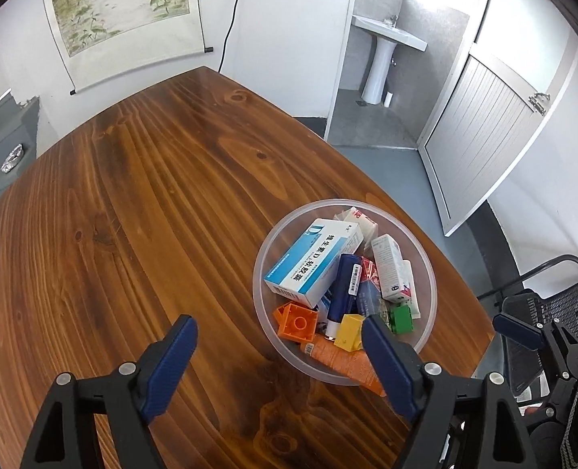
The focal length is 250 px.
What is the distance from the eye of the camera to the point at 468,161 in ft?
3.49

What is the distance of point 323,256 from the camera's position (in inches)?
10.17

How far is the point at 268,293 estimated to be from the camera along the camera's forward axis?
263 mm

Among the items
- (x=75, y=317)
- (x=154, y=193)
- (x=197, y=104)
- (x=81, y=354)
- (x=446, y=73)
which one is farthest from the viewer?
(x=446, y=73)

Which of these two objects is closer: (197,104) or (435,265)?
(435,265)

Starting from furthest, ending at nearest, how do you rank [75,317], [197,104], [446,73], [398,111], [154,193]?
[398,111] → [446,73] → [197,104] → [154,193] → [75,317]

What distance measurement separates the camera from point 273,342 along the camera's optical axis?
0.23 m

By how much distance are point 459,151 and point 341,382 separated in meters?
1.48

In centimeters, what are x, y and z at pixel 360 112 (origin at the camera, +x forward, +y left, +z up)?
(185.4, -60.8, 103.5)

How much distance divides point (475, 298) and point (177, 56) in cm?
134.2

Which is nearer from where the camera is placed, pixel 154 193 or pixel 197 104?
pixel 154 193

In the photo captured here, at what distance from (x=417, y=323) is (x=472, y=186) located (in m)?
1.19

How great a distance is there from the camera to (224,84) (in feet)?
1.76

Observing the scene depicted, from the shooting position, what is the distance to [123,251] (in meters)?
0.30

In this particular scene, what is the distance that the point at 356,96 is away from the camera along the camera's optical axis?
2.01m

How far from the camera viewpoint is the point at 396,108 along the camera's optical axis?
1.89m

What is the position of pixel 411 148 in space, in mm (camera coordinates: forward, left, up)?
(1668, -944, 672)

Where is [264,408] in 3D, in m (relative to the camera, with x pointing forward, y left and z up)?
(0.219, 0.025, -0.188)

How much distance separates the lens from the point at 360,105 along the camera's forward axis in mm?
1918

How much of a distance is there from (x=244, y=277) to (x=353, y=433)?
233 millimetres

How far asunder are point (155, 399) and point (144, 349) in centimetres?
23.1

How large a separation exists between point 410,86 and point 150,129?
6.617 ft

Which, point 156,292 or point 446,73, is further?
point 446,73
